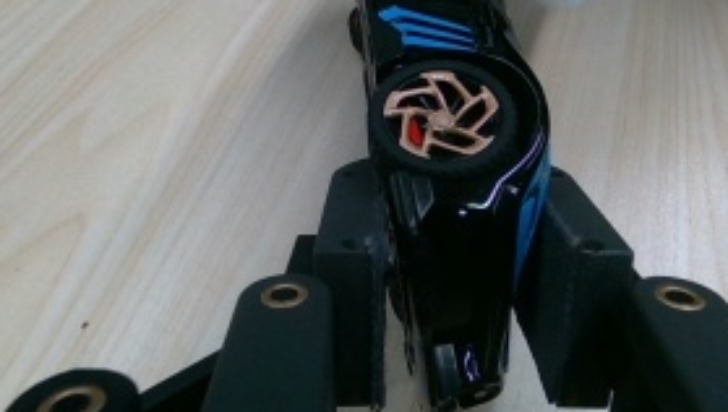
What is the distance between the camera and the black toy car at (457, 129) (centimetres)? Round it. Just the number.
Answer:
7
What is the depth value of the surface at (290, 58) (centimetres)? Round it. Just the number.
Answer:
18
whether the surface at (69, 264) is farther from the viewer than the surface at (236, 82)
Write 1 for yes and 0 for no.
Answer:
0
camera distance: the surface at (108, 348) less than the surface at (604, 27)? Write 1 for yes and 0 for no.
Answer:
1
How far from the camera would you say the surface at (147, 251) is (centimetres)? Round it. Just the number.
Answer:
15
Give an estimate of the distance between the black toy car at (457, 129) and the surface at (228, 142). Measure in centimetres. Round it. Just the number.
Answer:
11
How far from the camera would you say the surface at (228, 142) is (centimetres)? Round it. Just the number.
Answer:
16
